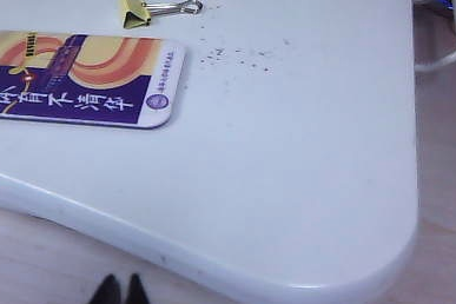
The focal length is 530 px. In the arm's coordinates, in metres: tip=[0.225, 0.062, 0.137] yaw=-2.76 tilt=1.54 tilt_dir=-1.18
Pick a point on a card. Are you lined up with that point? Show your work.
Card: at (63, 94)
Where the gripper would land if it went straight down: below the image
Gap right in the image ≈ -0.050 m
Gap up in the image ≈ 0.145 m
Image right, in the arm's axes = (cos(yaw), sin(yaw)) = (cos(-2.76), sin(-2.76)) = (-0.928, -0.372)
Image up, in the arm's axes = (-sin(yaw), cos(yaw)) = (0.372, -0.928)
Move = gap right * image right + gap up * image up = -0.050 * (-0.928, -0.372) + 0.145 * (0.372, -0.928) = (0.100, -0.116) m
Goal = tip + move = (0.225, 0.062) + (0.100, -0.116) = (0.325, -0.054) m
Length of the move = sqrt(0.100^2 + (-0.116)^2) = 0.153 m
Lined up (within 0.02 m)? 0.153 >= 0.02, so no
